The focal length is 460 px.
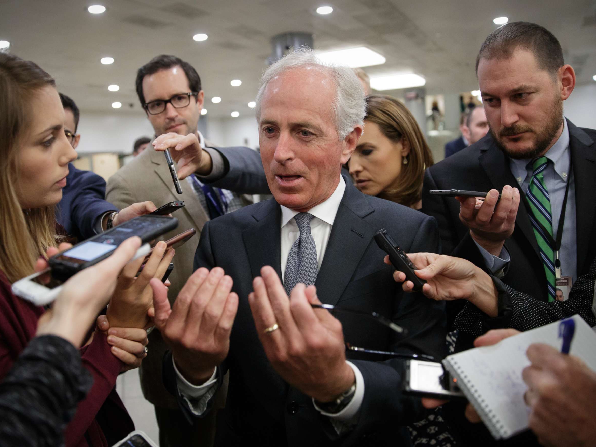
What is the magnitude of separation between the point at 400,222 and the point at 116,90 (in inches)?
487

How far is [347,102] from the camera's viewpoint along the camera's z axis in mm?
1628

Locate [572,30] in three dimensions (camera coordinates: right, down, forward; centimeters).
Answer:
(536, -376, 914)

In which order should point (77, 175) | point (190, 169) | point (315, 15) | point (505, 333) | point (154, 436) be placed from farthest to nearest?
1. point (315, 15)
2. point (154, 436)
3. point (77, 175)
4. point (190, 169)
5. point (505, 333)

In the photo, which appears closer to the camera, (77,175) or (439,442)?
(439,442)

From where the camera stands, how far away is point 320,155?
158 cm

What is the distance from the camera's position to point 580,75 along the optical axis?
1395cm

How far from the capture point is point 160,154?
2583 millimetres

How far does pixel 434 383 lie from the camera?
1.06 m

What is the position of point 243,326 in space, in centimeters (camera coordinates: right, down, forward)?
(-18, 34, 150)

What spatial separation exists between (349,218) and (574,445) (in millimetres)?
902

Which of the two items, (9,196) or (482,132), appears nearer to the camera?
(9,196)

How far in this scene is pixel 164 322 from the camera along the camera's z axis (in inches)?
48.1

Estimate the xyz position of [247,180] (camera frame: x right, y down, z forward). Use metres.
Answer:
(-0.29, -0.24, 2.58)

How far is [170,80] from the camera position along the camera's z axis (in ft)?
9.20

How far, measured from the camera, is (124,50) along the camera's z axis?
8469 mm

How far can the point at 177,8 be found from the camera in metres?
6.55

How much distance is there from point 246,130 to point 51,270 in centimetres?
2044

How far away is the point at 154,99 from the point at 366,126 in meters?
1.31

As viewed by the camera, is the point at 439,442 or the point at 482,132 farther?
the point at 482,132

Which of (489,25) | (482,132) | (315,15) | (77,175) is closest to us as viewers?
(77,175)

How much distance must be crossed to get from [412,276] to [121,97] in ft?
45.3

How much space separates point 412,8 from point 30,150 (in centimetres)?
751
